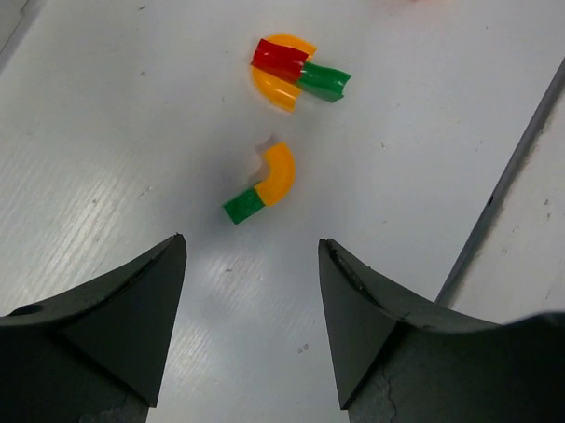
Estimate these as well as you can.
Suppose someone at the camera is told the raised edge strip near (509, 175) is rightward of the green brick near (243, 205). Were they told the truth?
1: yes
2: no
1
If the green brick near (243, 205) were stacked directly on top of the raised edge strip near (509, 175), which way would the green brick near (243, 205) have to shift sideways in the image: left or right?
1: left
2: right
2
